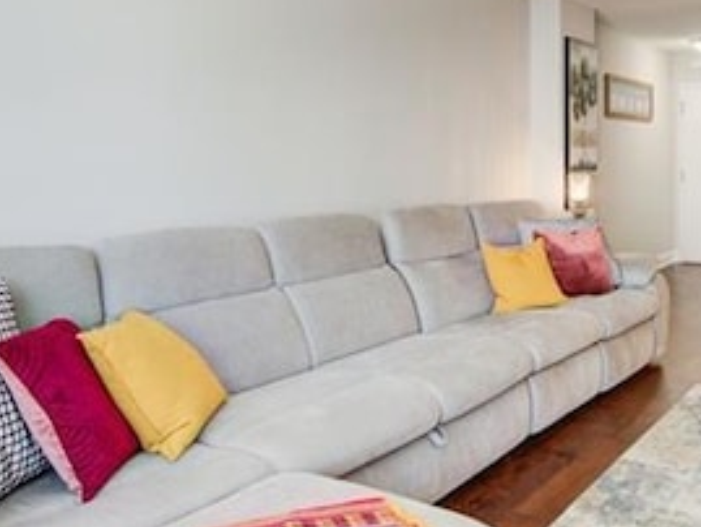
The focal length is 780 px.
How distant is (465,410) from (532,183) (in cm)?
283

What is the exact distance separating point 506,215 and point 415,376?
70.8 inches

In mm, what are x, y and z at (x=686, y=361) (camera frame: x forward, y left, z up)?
(4314, -1950, -578)

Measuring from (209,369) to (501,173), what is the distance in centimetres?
281

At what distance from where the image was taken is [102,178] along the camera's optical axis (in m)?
2.86

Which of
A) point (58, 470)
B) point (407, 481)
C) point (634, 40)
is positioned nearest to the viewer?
point (58, 470)

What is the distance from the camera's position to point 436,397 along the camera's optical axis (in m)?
2.66

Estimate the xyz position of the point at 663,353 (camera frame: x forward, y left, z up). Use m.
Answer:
(4.40, -1.84, -0.54)

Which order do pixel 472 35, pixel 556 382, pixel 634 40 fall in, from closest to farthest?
pixel 556 382 < pixel 472 35 < pixel 634 40

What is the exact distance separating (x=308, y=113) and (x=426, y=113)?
3.00 feet

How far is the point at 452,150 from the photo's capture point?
445 cm

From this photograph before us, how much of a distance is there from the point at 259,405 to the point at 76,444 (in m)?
0.60

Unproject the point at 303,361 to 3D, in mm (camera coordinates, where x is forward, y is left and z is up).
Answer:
(2969, 144, -341)

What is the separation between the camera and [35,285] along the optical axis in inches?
96.5

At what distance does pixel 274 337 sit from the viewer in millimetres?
2898

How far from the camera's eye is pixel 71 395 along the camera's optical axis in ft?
6.98

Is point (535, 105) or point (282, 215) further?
point (535, 105)

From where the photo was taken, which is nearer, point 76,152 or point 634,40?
point 76,152

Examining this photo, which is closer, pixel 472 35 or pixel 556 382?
pixel 556 382

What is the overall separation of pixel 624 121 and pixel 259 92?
4319 millimetres

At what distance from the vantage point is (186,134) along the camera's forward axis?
121 inches

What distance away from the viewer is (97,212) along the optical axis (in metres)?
2.86

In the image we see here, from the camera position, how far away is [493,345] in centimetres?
307
